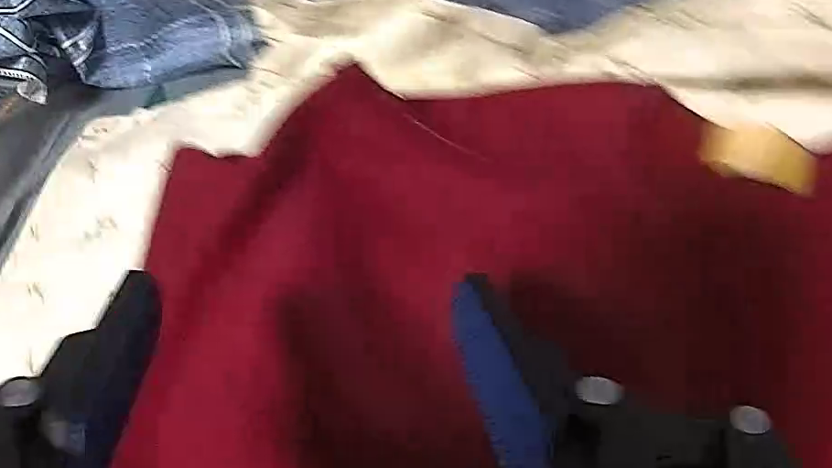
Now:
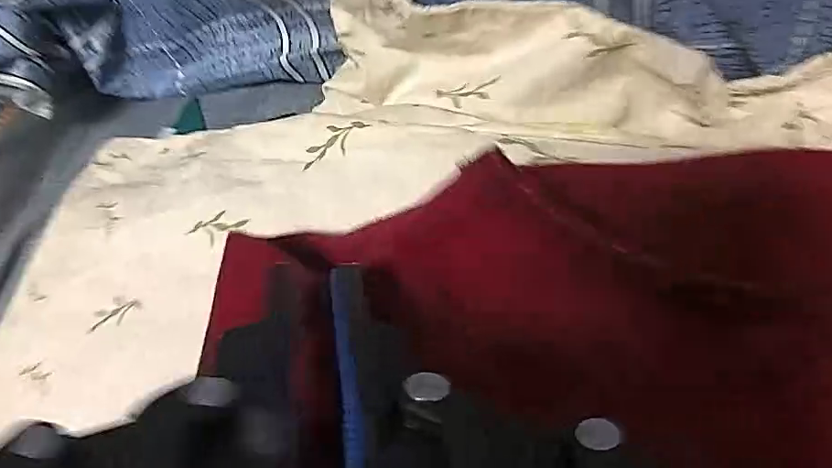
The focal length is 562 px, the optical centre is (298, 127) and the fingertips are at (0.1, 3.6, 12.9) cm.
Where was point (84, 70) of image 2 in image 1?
[73, 65]
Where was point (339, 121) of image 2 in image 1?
[258, 86]
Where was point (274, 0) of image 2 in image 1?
[214, 4]
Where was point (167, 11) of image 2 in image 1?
[137, 17]
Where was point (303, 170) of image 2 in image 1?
[232, 121]
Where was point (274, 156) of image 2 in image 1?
[214, 115]
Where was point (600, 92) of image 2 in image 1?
[451, 56]
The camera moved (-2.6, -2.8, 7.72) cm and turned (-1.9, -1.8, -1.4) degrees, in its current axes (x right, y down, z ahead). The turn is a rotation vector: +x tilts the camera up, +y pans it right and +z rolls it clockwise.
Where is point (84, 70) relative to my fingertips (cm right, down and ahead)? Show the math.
Same point in image 1: (73, 65)
Lens distortion: too large to triangulate
Estimated depth ≈ 30.7 cm
Right of the camera ≈ -12.4 cm
Down from the camera ≈ -3.3 cm
Offset = (right, down, depth) - fingertips = (-12.4, -3.3, 30.7) - (0.1, 3.6, 12.9) = (-12.5, -6.9, 17.8) cm
Would the fingertips close on that exact spot? no
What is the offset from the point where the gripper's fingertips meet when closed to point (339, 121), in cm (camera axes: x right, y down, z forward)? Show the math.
Same point in image 1: (258, 86)
Lens distortion: small
Without the rotation = (258, 86) rotated by (1.9, 1.8, 1.4) degrees = (277, 67)
Shift in x = 277 - 339 = -62 px
Pixels from centre = 277 - 298 = -21 px
Depth = (focal length · move right - pixels from centre · move ahead) / shift = (562 · (-2.6) - (-21) · 7.72) / (-62) = (-1461.2 - (-162.12)) / (-62) = -1299.08 / (-62) = 21.0 cm
Right of the camera = (x - centre x) · depth / focal length = (339 - 298) · 21.0 / 562 = 1.5 cm
Down from the camera = (y - centre y) · depth / focal length = (121 - 127) · 21.0 / 562 = -0.2 cm
Offset = (right, down, depth) - fingertips = (1.5, -0.2, 21.0) - (0.1, 3.6, 12.9) = (1.4, -3.8, 8.1) cm
Would the fingertips close on that exact spot? no
